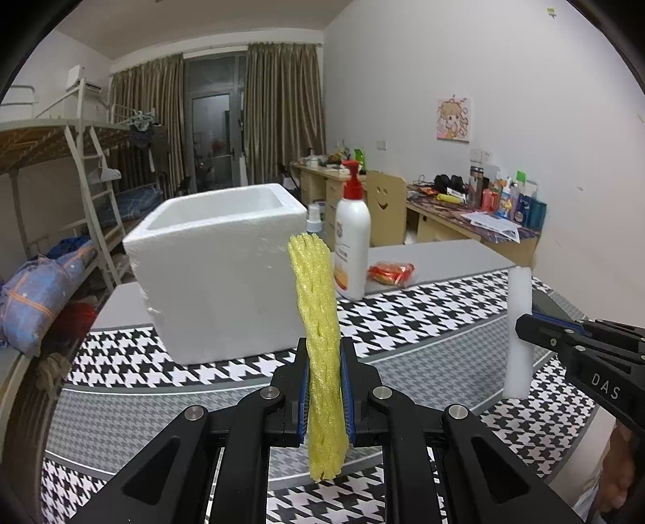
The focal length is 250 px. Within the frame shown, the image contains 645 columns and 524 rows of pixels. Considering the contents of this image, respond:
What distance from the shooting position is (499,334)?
294mm

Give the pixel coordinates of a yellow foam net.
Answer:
(319,342)

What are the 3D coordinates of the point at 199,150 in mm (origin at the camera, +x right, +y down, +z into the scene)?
(-1891, -1975, 3045)

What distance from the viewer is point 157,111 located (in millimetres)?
2308

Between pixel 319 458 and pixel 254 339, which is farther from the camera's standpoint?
pixel 254 339

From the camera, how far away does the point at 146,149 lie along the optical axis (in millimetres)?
2408

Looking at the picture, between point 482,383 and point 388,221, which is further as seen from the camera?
point 388,221

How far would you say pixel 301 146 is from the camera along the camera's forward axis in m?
3.372

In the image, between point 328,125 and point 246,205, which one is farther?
point 328,125

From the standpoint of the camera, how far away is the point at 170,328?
218 millimetres

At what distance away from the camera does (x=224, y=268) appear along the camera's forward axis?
20.9 centimetres

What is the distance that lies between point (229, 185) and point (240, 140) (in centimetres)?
73.0

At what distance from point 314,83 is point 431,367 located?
13.411ft

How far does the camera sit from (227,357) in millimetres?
262

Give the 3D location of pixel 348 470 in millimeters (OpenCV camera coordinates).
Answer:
(20, 156, 161)

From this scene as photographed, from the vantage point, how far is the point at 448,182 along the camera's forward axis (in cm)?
119.7

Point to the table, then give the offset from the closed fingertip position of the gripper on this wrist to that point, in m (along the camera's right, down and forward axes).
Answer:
(423,258), offset (0.217, -0.084, 0.379)

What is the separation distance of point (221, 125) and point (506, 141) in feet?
11.945

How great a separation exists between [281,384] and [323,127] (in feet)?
13.043
